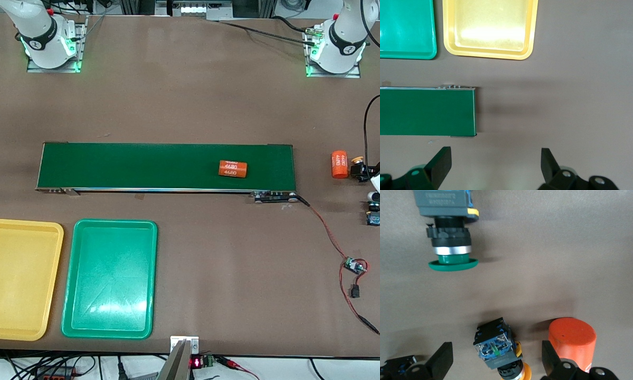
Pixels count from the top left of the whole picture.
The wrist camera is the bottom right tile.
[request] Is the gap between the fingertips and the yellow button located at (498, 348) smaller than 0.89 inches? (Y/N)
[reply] Y
